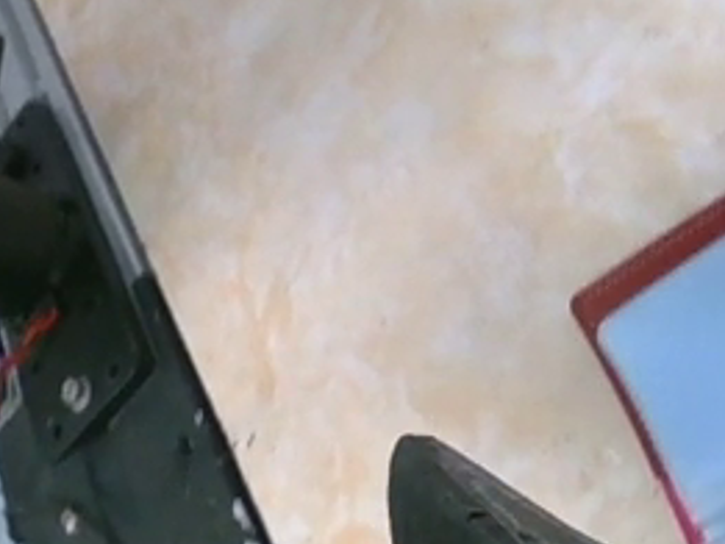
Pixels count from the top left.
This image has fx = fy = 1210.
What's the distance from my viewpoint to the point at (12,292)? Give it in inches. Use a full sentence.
The estimated depth of the point at (12,292) from the camera is 20.4in.
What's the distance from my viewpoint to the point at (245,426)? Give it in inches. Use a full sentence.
The estimated depth of the point at (245,426) from the camera is 17.4in.
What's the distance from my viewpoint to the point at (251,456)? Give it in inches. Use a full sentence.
The estimated depth of the point at (251,456) from the camera is 17.1in.
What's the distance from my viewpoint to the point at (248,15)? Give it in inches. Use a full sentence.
The estimated depth of the point at (248,15) from the camera is 20.4in.
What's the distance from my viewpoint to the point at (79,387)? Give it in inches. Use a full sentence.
The estimated depth of the point at (79,387) from the camera is 19.5in.
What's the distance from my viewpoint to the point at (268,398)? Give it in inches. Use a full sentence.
The estimated depth of the point at (268,398) from the camera is 17.2in.
